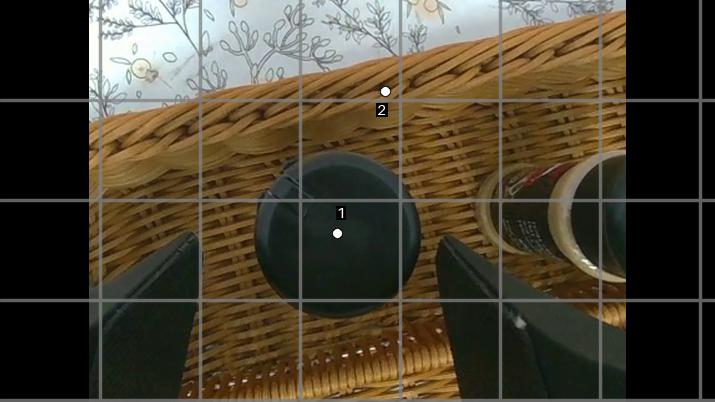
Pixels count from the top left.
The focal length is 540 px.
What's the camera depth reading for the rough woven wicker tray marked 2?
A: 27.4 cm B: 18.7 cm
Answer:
B: 18.7 cm
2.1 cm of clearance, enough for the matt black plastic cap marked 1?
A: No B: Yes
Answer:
A: No
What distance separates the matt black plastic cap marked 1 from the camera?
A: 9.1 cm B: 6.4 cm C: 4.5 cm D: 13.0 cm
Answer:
D: 13.0 cm
